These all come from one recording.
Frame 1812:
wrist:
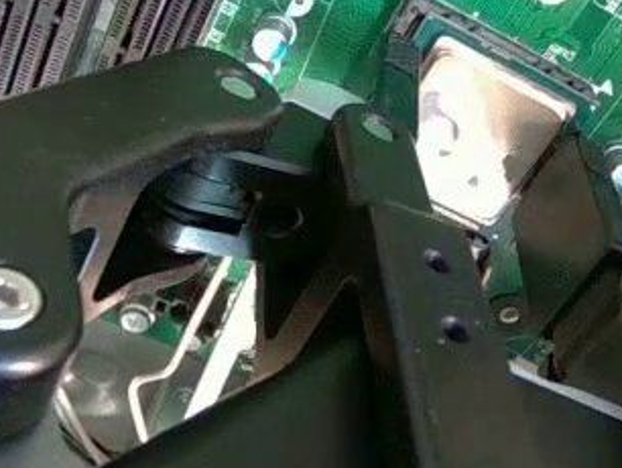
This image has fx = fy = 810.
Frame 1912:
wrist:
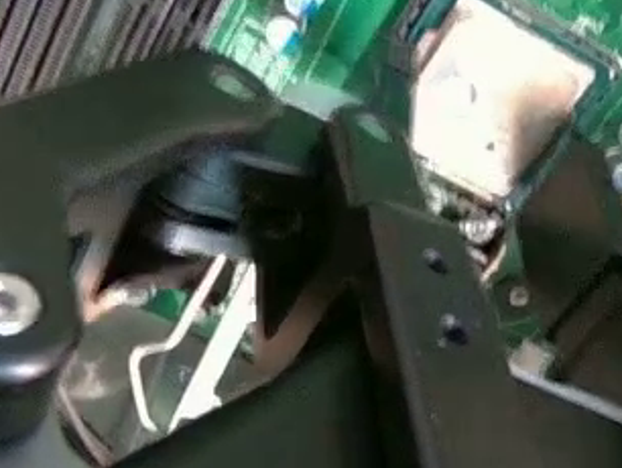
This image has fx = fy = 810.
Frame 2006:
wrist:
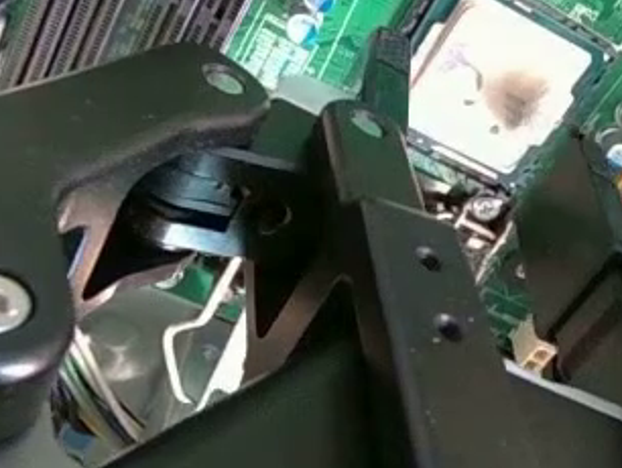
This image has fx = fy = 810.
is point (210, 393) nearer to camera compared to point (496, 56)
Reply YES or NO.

NO

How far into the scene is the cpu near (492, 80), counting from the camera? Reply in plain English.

The camera is 16.0 cm from the cpu near (492, 80).

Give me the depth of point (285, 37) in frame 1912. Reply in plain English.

Estimated at 14.7 cm.

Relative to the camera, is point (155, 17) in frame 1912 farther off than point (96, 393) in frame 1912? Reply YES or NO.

NO

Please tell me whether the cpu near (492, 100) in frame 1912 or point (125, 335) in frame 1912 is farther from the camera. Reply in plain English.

Point (125, 335) in frame 1912 is further away.

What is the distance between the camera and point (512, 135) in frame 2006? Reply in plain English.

Approximately 16.7 cm.

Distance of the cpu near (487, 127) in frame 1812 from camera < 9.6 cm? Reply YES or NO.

NO

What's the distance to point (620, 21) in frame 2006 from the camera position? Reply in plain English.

It's 15.7 cm away.

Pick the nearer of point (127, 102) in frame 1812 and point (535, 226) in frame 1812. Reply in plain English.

That would be point (127, 102) in frame 1812.

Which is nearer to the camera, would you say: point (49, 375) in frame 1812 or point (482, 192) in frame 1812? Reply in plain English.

Point (49, 375) in frame 1812, by the look of it.

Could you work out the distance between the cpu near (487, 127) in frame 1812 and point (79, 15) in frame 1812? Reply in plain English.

I get 7.7 cm.

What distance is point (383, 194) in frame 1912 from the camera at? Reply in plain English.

I'd estimate 9.9 cm.

